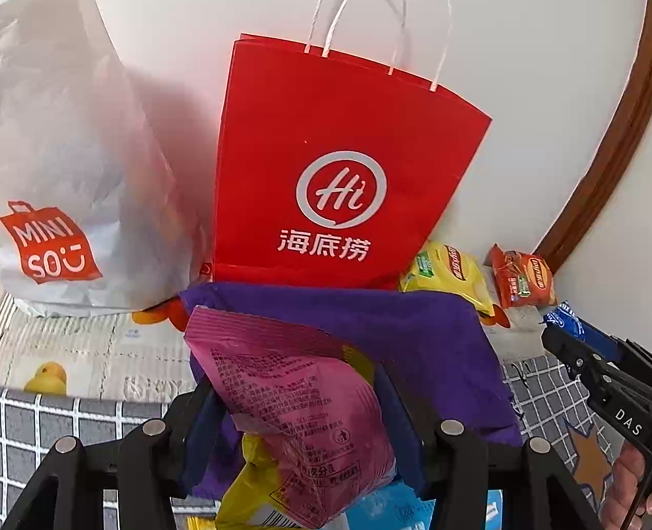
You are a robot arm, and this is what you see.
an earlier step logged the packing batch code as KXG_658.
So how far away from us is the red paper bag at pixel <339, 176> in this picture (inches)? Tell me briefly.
The depth is 10.7in.

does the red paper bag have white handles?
yes, it does

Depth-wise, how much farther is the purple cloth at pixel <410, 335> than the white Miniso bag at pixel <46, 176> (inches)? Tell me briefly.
The purple cloth at pixel <410, 335> is 9.2in farther back.

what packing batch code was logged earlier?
KXG_658

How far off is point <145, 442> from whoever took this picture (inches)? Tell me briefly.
About 2.4in.

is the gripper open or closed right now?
it's open, with its jaws spread apart on either side of the pink packet.

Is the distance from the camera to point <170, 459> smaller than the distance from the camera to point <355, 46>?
Yes

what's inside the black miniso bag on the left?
the miniso bag is white, not black, and i can't tell what's inside

